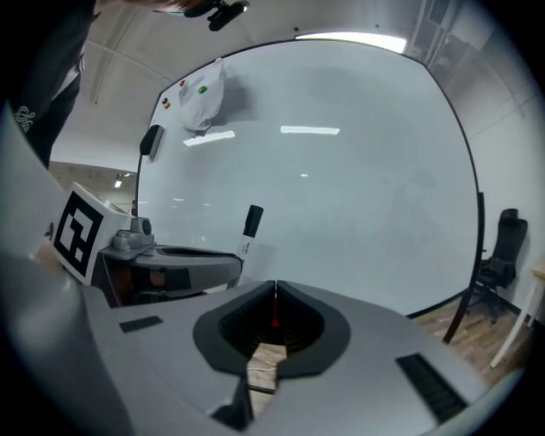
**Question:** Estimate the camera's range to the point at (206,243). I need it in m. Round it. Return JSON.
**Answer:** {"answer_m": 0.28}

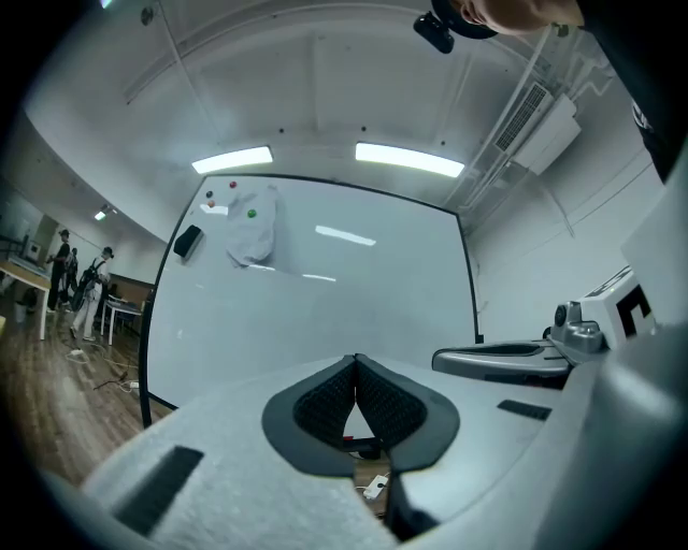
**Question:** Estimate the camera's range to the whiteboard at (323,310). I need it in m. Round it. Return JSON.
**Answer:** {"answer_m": 0.46}

